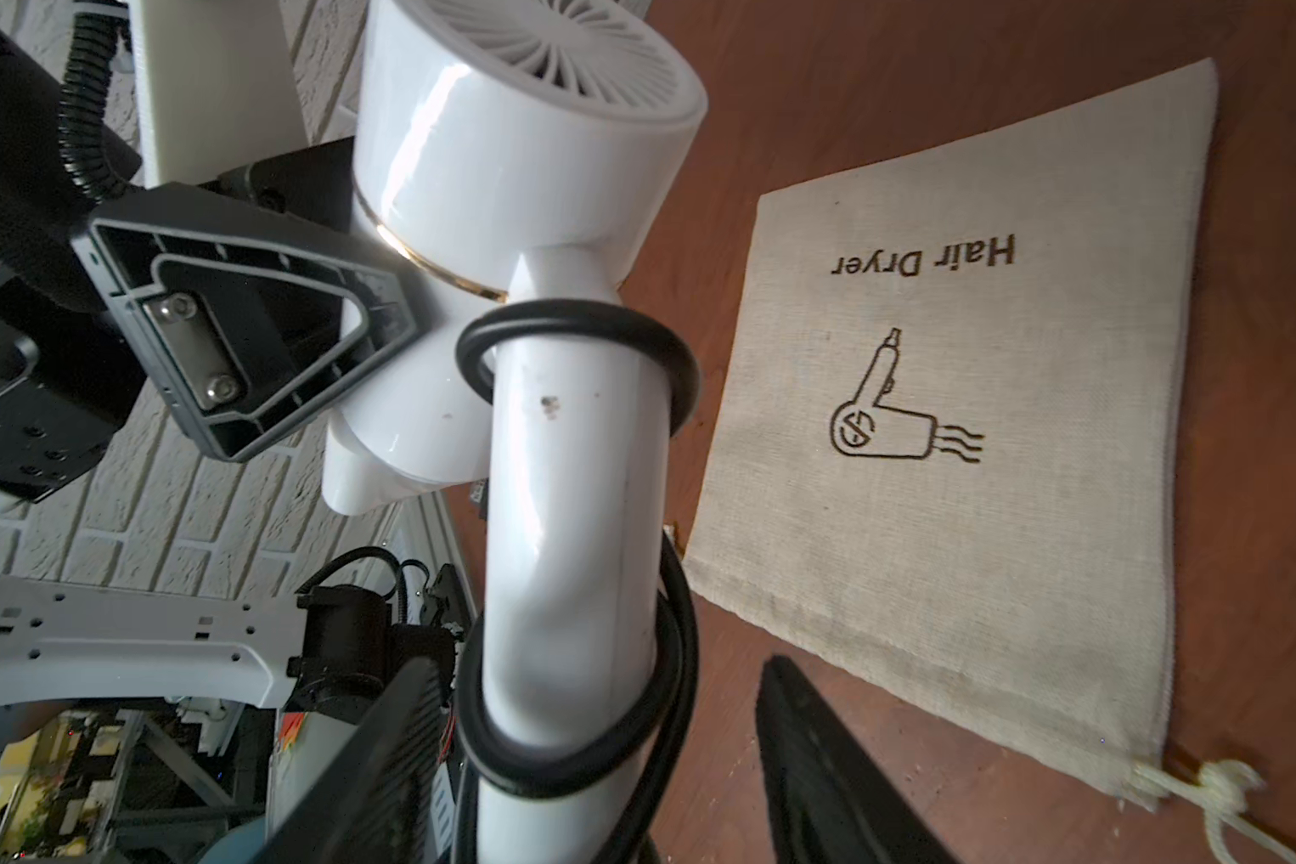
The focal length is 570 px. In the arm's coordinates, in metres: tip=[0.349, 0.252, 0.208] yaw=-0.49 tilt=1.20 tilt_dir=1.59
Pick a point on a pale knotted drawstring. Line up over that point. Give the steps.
Pale knotted drawstring: pixel (1226, 777)
Spot straight below the gripper: (1041, 701)
Gap right in the image ≈ 0.042 m
Gap up in the image ≈ -0.017 m
Image right, in the arm's axes = (cos(yaw), sin(yaw)) = (cos(-0.49), sin(-0.49)) = (0.882, -0.471)
Image up, in the arm's axes = (-sin(yaw), cos(yaw)) = (0.471, 0.882)
Move = gap right × image right + gap up × image up = 0.042 × (0.882, -0.471) + (-0.017) × (0.471, 0.882) = (0.029, -0.035) m
New position = tip + move = (0.349, 0.252) + (0.029, -0.035) = (0.378, 0.217) m
Length of the move = √(0.029² + (-0.035)²) = 0.045 m
Already lined up (within 0.02 m)? 0.045 ≥ 0.02, so no
